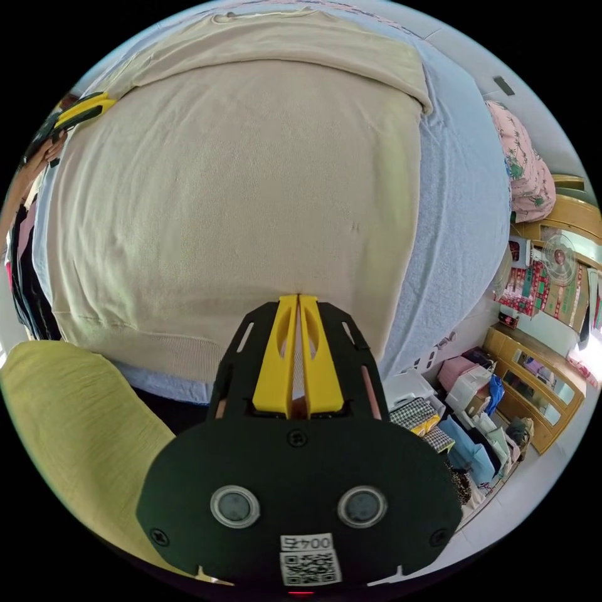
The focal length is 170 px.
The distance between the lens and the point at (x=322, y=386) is 65 mm.
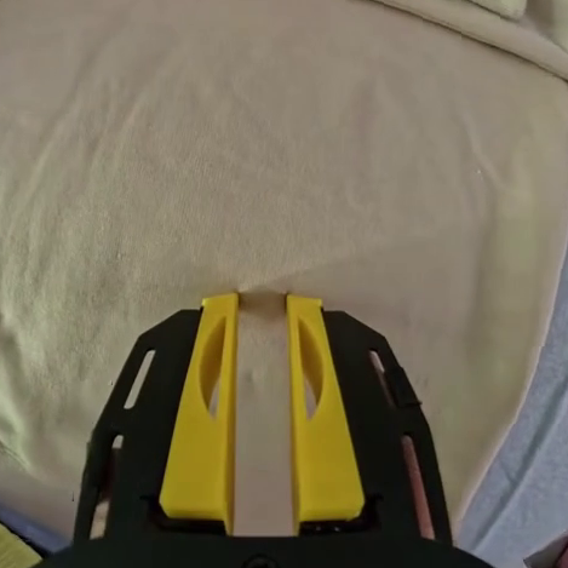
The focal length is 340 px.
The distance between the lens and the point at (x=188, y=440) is 67 mm.
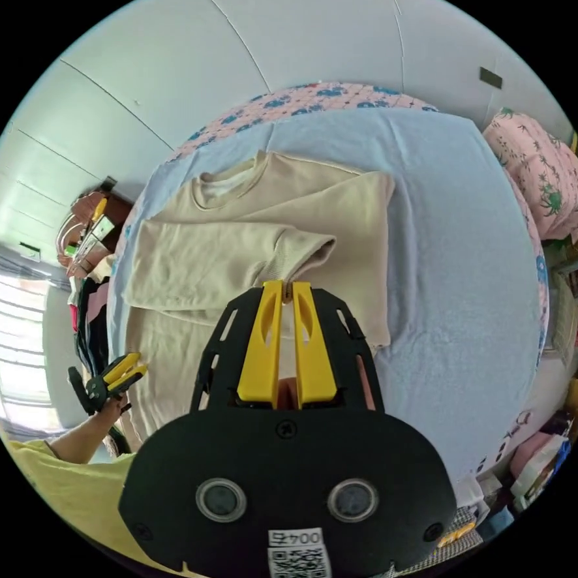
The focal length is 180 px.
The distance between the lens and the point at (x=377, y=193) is 211 mm.
